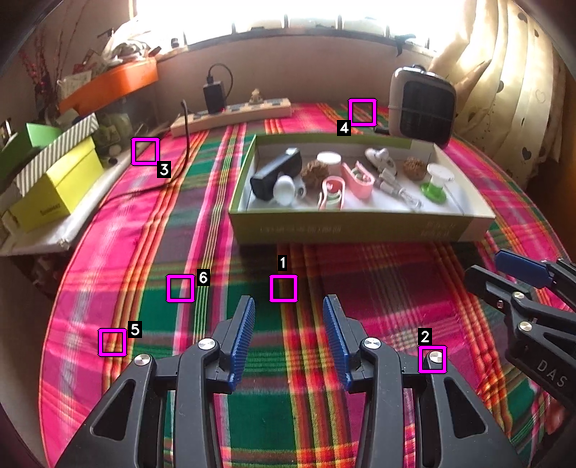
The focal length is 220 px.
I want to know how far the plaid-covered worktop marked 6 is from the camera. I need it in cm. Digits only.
15.4
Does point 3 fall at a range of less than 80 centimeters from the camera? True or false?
True.
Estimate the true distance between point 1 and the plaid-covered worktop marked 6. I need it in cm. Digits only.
8.0
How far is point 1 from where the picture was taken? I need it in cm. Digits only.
15.1
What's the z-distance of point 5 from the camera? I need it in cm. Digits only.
12.1
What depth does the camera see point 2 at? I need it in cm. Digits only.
6.2
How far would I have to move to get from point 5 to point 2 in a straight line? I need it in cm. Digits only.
20.3
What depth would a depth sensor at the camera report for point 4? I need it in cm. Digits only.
42.7
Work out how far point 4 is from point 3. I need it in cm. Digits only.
48.6
